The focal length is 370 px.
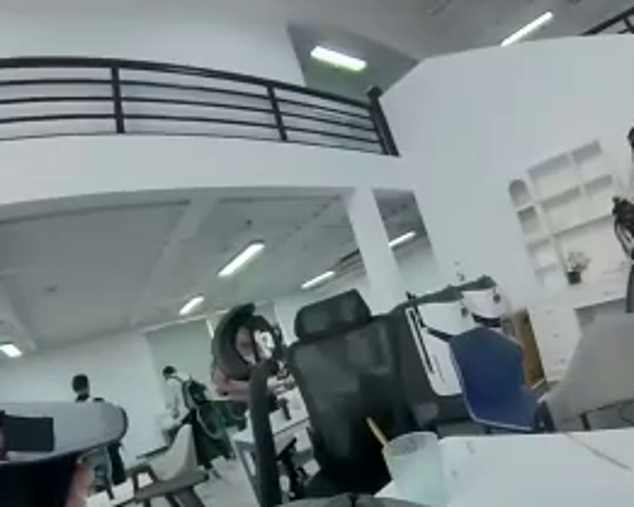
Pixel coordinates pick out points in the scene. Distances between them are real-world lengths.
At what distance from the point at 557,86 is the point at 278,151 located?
255.2 cm

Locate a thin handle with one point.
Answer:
(375,435)

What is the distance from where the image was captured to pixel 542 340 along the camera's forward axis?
2.597m

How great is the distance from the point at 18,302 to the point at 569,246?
5.895m

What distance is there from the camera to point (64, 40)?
272.9 centimetres

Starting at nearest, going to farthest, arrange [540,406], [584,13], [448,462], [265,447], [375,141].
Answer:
[448,462] < [265,447] < [540,406] < [375,141] < [584,13]

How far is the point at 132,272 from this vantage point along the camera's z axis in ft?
14.356

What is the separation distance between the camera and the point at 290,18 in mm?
4311

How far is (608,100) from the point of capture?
248.2 centimetres

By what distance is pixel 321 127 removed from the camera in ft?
13.353

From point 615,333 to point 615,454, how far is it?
760 mm

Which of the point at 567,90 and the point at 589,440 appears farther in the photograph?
the point at 567,90

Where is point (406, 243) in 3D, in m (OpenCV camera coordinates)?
(1.545, -0.192, 6.254)

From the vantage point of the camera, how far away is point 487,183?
3382mm

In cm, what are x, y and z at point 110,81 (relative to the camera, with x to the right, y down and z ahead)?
(-164.7, -141.0, 273.9)

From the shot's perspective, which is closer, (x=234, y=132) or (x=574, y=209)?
(x=574, y=209)

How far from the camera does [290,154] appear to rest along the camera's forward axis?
331.1cm

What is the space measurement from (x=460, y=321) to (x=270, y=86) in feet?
9.541
